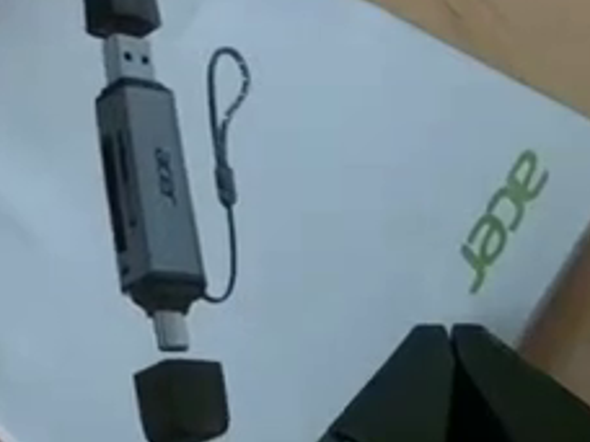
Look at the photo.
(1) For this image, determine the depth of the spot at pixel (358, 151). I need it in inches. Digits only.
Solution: 4.2
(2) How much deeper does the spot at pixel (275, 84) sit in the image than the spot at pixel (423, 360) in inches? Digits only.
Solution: 0.9
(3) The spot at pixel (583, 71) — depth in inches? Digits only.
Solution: 4.5
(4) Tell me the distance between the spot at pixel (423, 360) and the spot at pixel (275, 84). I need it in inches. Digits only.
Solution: 1.7
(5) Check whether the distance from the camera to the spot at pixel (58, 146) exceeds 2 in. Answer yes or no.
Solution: yes
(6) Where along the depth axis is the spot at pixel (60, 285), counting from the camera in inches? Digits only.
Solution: 4.7
